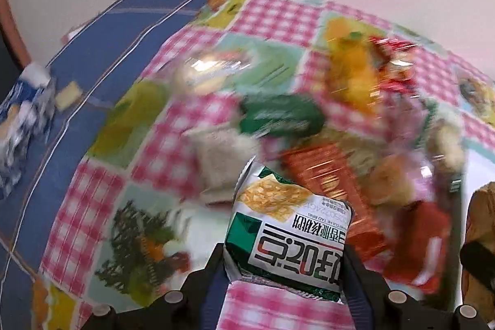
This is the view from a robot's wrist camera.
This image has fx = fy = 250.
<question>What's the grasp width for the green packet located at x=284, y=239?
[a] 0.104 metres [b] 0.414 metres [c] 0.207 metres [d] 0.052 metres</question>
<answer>d</answer>
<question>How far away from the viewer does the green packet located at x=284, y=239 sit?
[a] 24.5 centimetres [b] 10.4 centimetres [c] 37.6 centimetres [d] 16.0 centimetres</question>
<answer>b</answer>
